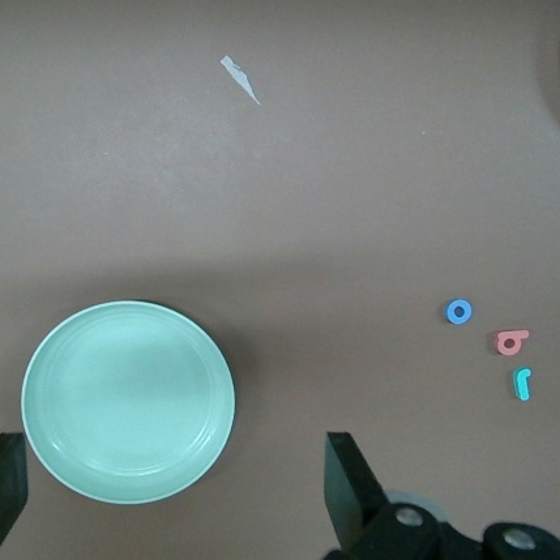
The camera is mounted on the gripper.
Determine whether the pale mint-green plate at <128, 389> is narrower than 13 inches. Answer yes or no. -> yes
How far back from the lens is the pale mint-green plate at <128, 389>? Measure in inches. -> 19.4 inches
